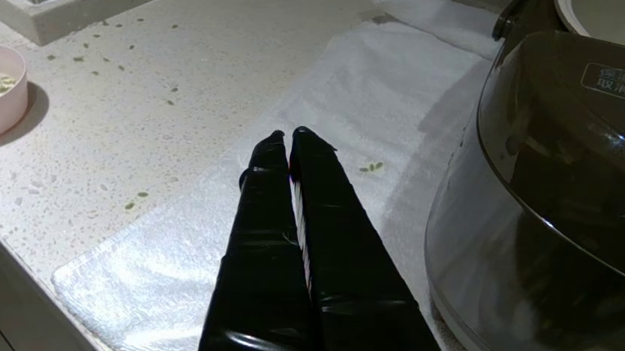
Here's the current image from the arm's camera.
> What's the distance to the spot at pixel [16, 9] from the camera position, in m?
The camera is 0.538 m from the spot at pixel [16, 9].
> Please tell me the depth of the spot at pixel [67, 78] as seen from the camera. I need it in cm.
Approximately 51.1 cm.
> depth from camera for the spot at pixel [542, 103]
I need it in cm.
I'd estimate 22.3 cm.
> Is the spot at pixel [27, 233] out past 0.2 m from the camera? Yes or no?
yes
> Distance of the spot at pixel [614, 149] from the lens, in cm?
The spot at pixel [614, 149] sits about 20.0 cm away.
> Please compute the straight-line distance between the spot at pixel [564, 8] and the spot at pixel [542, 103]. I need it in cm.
roughly 17.5 cm
